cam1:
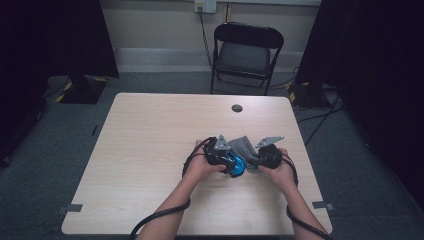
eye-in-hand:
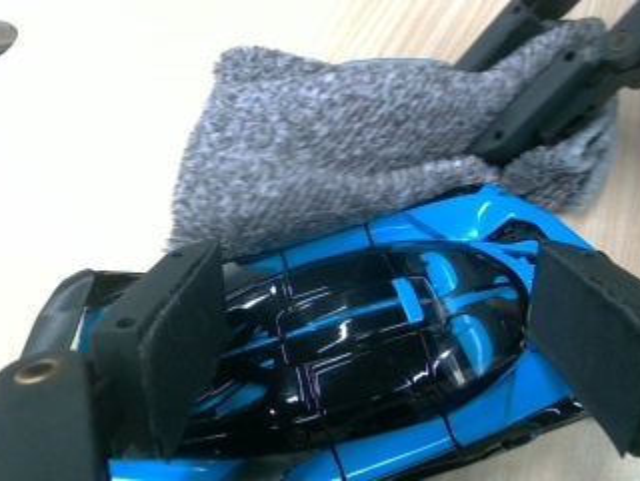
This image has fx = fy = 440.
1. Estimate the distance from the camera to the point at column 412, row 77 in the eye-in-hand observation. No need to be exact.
13 cm
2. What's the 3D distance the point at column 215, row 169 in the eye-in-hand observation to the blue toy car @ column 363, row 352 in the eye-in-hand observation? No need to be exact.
6 cm
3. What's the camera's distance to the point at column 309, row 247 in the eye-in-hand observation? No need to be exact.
12 cm
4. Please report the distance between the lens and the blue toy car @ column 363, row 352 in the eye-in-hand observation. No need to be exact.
9 cm
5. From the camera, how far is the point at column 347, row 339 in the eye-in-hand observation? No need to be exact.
9 cm
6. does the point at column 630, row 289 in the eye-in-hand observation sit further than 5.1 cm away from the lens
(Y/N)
Y
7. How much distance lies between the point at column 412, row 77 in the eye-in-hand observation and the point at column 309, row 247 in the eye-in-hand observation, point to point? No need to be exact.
6 cm
